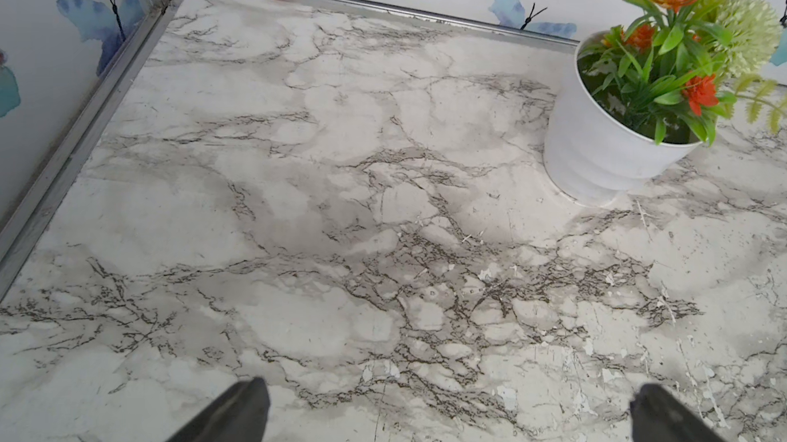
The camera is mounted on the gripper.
Prompt: does the plant pot seen at (603,151) fall within 66 centimetres of gripper tips
Yes or no?
Response: Yes.

